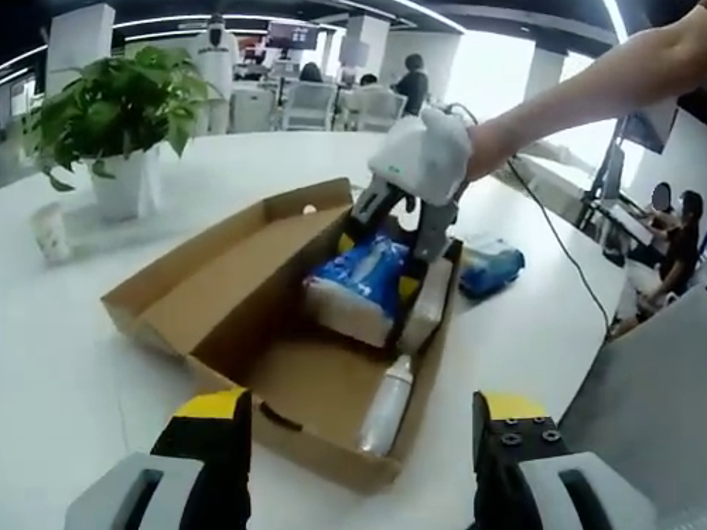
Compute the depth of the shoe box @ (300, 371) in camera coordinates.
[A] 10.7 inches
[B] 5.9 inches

A

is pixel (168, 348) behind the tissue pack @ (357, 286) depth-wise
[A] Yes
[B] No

B

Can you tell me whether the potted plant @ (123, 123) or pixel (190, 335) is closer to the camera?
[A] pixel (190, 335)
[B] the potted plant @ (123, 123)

A

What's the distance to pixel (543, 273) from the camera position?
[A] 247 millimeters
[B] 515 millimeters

B

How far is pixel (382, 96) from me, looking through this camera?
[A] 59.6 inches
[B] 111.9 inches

B

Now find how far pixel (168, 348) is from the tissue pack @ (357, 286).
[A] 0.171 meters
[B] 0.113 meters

A

